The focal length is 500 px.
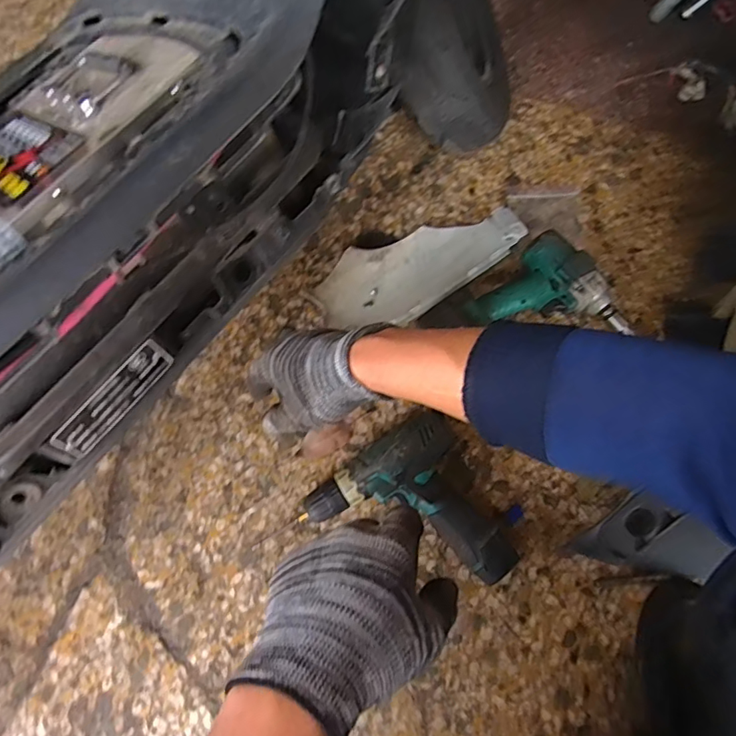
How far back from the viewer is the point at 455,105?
545 mm

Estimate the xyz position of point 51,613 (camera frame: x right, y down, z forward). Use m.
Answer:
(-0.366, 0.285, 0.583)

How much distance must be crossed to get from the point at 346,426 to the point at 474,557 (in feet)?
0.707

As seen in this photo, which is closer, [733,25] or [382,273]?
[382,273]

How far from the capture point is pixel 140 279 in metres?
0.426

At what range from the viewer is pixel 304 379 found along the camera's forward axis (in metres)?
0.366

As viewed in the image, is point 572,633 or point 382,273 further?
point 382,273

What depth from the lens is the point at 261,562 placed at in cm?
59.3

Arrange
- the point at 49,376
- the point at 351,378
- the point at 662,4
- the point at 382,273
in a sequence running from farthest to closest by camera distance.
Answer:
the point at 662,4 → the point at 382,273 → the point at 49,376 → the point at 351,378

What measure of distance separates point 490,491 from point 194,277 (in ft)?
1.375

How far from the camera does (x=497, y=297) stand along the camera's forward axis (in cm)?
64.2

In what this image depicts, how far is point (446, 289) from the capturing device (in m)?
0.672

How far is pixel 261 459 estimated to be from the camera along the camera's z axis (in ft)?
2.072

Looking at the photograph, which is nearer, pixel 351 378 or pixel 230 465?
pixel 351 378

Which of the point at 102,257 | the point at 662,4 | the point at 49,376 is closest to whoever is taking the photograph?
the point at 102,257

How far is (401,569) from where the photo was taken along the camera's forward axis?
271 millimetres

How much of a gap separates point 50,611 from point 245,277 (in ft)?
1.516

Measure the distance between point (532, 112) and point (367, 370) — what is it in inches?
26.05

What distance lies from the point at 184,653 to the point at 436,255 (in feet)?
1.889

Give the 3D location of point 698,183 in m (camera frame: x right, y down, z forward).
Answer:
(0.489, -0.274, 0.746)

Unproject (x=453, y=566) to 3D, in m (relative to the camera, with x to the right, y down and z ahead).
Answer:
(0.100, 0.233, 0.590)

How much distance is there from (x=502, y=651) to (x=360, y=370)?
411mm

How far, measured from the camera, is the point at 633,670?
55.4cm
